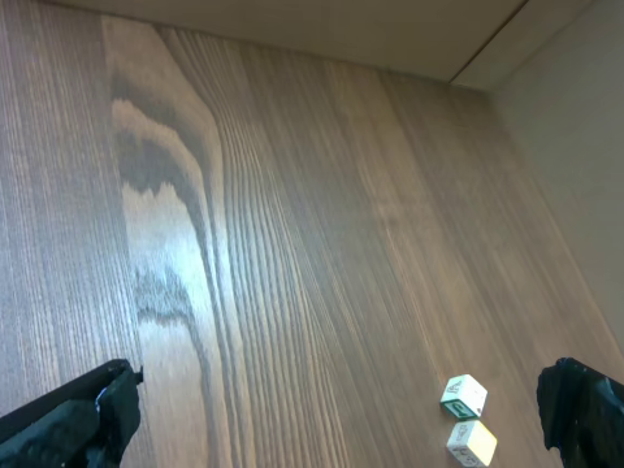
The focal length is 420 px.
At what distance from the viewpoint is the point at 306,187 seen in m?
0.480

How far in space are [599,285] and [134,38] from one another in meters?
0.727

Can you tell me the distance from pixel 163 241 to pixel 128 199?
0.159 ft

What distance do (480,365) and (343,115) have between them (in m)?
0.360

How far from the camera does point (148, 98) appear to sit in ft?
1.458

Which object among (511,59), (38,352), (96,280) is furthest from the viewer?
(511,59)

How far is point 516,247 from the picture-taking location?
1.984 feet

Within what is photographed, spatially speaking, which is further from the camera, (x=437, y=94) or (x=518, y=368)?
(x=437, y=94)

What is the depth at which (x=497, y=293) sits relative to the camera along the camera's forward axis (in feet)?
1.774

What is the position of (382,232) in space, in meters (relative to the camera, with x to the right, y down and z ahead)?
(0.085, -0.002, 0.499)

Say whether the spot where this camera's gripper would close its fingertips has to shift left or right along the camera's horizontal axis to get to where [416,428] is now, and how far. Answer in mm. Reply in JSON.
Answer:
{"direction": "right", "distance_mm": 95}

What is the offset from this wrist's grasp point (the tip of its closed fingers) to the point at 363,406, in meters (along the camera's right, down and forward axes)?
(0.041, 0.126, 0.292)

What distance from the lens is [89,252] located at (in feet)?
1.147

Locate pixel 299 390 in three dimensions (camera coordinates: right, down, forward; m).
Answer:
(-0.010, 0.137, 0.369)

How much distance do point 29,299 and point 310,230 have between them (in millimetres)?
249

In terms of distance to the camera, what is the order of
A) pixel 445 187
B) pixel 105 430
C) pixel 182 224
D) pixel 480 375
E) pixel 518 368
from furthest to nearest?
pixel 445 187, pixel 518 368, pixel 480 375, pixel 182 224, pixel 105 430

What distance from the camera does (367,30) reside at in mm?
588

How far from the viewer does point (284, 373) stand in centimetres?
37.1

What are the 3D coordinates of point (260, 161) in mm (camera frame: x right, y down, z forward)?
(-55, -79, 469)

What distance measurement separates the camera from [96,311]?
332mm

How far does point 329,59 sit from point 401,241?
11.64 inches

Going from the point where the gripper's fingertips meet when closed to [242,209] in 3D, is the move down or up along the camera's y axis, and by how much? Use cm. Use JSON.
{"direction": "up", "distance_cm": 5.8}

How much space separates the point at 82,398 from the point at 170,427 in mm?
269

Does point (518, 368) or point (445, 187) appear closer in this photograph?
point (518, 368)

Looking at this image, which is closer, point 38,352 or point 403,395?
point 38,352

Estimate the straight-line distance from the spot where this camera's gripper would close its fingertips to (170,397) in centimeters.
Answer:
27.2

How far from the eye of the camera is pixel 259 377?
36.0 cm
